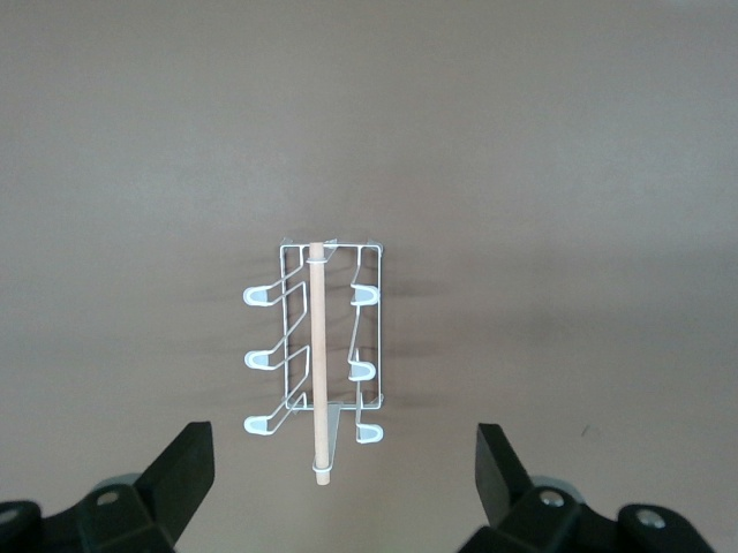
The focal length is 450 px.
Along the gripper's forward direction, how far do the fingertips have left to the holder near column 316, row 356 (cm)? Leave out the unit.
26.9
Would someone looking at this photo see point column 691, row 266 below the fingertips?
no
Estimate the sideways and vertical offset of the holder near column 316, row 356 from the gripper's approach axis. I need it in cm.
4.5 to the left, then 3.5 down
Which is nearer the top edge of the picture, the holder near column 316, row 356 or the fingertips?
the holder near column 316, row 356
